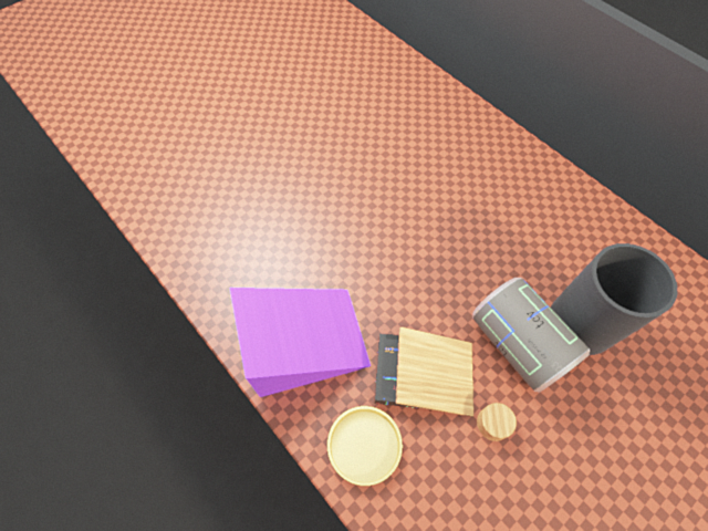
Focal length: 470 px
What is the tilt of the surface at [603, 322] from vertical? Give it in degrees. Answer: 0°
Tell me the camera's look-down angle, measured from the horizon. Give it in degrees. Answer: 62°
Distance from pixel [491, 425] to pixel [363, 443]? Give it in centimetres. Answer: 13.7 centimetres
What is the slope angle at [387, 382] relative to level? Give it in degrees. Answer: 0°
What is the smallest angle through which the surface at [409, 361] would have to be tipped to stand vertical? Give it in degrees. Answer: 70°
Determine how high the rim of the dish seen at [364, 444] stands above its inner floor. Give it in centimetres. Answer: 1.0 centimetres
